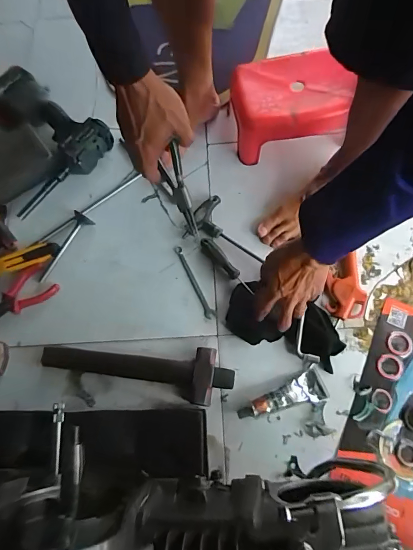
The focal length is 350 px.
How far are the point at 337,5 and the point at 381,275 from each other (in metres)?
0.44

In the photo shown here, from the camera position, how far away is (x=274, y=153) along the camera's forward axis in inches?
29.39

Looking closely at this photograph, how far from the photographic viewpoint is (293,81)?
66.0cm

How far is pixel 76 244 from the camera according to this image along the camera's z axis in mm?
663

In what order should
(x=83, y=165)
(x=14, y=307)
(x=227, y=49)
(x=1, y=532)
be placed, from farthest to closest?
(x=227, y=49), (x=83, y=165), (x=14, y=307), (x=1, y=532)

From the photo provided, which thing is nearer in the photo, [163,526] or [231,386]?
[163,526]

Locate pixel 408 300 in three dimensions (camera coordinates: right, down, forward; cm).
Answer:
(34.8, 4.4, 60.9)

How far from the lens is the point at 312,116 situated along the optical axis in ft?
2.08

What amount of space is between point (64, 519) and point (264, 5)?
1.08 meters

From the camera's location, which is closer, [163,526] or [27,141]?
[163,526]

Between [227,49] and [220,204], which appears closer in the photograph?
[220,204]

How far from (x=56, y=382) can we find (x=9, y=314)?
146 mm

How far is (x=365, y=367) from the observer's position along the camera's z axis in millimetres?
577

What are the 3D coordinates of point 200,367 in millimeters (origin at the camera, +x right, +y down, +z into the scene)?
(-9, 145, 552)

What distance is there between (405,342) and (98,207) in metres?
0.60

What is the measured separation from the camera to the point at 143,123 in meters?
0.41

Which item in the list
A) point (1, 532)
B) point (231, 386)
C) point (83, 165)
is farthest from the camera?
point (83, 165)

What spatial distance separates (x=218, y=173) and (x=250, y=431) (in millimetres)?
487

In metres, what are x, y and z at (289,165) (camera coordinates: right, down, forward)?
(0.176, -0.232, 0.749)

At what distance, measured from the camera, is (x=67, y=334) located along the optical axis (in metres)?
0.63

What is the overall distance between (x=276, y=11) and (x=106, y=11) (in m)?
0.65

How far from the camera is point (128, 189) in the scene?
70.7cm

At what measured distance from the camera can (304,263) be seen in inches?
18.51
